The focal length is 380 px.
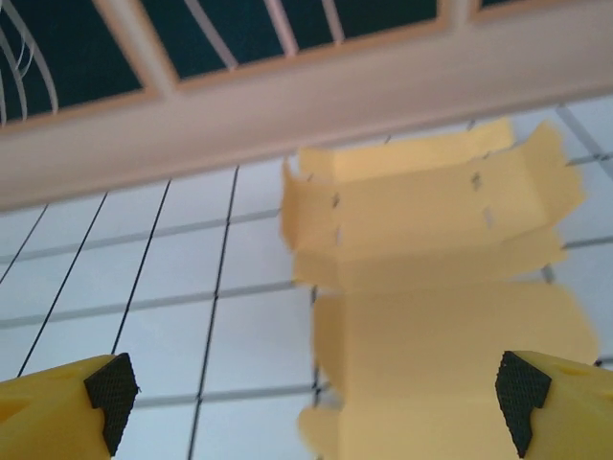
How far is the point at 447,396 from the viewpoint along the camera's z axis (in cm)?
26.2

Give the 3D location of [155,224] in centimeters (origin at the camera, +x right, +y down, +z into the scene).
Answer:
(-18.8, -1.2, 47.1)

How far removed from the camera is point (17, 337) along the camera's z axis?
0.403 metres

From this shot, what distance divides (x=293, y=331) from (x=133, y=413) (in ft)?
0.498

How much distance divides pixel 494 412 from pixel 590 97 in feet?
1.312

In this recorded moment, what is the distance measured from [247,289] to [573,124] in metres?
0.401

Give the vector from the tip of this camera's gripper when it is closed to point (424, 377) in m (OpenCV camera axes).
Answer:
(0.084, 0.070, 0.182)

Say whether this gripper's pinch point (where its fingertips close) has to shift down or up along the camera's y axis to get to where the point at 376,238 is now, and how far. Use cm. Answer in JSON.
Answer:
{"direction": "up", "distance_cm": 3.0}

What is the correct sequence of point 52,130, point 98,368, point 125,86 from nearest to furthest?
point 98,368 → point 125,86 → point 52,130

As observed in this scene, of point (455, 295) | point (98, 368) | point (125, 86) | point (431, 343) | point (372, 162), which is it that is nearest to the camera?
point (98, 368)

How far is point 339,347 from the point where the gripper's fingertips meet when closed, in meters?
0.224

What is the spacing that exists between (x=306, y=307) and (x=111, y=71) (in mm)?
365

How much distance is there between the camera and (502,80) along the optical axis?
0.459 metres

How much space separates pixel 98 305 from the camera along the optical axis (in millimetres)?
407

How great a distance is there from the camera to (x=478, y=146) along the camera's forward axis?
39.8 centimetres

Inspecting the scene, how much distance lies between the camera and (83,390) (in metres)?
0.075

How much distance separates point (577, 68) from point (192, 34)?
45.2 centimetres

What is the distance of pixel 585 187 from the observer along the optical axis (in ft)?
1.180

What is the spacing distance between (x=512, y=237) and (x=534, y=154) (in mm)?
87

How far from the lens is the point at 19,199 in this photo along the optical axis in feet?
1.923

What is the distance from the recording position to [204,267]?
1.333 feet

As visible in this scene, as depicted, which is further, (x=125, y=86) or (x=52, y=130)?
(x=52, y=130)

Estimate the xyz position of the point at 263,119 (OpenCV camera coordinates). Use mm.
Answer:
(-56, -151, 498)

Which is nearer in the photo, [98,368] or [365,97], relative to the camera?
[98,368]

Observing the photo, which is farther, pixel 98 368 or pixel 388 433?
pixel 388 433

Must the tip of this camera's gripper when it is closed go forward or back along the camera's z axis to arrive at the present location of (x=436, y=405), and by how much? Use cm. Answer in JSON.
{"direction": "forward", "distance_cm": 16.7}

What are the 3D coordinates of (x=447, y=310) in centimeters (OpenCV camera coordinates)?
(11.6, 6.3, 30.8)
